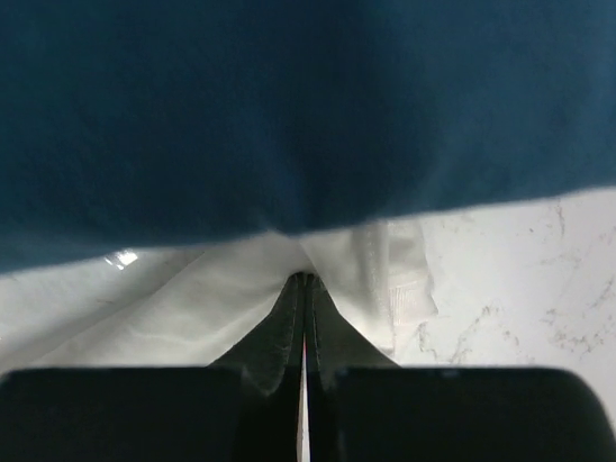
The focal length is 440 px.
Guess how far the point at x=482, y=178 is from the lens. Close to 6.2cm.
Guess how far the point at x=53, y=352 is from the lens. Close to 14.3cm.
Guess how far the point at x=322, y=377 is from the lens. Close to 7.0cm.
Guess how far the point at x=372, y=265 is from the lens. Close to 16.0cm.
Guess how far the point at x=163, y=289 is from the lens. Close to 14.3cm.
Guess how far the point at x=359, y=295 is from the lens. Close to 16.5cm.
